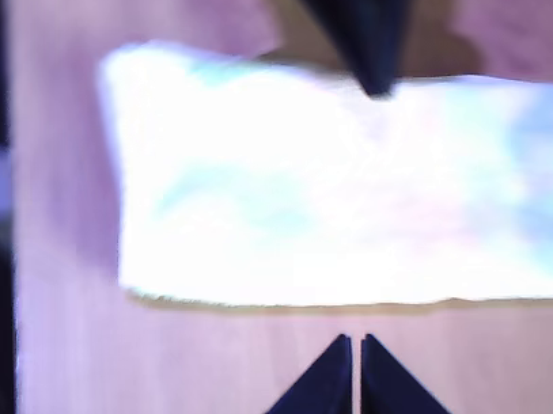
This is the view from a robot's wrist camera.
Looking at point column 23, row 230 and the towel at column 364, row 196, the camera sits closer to point column 23, row 230.
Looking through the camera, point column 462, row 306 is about 0.28 metres away.
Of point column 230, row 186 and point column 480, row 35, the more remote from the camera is point column 480, row 35.
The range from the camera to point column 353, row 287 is 0.27 metres.
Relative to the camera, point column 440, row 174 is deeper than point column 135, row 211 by 0.05 metres.
